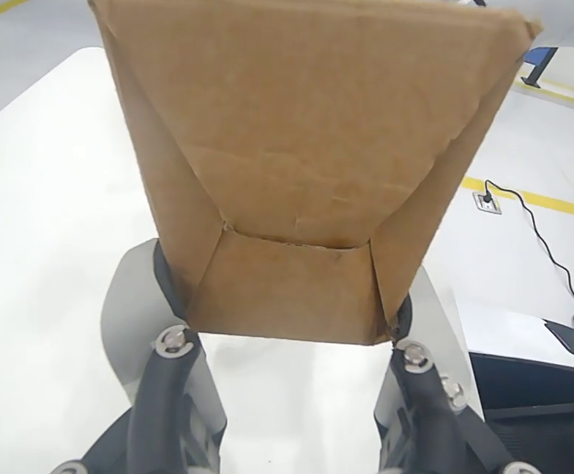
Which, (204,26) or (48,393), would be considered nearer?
(204,26)

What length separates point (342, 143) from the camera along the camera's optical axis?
0.235 ft

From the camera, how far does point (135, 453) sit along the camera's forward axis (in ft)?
0.211

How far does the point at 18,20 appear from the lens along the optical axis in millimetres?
2081

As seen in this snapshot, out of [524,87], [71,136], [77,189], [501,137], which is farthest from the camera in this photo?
[524,87]

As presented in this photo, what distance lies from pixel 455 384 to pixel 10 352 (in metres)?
0.317

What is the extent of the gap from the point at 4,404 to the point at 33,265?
12.9 centimetres

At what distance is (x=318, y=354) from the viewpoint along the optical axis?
1.027ft

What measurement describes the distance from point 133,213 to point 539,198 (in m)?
2.002

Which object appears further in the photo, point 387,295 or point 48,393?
point 48,393

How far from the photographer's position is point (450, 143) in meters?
0.073

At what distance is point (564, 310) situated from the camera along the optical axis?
1.260 metres

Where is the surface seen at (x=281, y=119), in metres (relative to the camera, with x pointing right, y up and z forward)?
(-0.001, 0.022, 0.070)

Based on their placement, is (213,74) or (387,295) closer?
(213,74)

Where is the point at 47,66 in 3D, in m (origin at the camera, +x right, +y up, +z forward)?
(-1.172, 0.837, 1.768)

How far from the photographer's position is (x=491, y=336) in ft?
2.170

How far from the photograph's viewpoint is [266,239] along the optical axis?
0.299 ft

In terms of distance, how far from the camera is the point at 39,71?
172.5cm

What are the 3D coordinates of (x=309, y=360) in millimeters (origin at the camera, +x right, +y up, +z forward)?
(20, -111, 307)

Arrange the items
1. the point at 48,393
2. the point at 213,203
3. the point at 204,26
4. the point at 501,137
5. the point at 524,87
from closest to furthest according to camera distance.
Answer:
the point at 204,26 < the point at 213,203 < the point at 48,393 < the point at 501,137 < the point at 524,87

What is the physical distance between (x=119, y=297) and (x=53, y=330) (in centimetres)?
24.0

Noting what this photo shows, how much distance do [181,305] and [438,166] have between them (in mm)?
83

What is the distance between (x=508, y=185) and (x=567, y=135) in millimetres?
1039
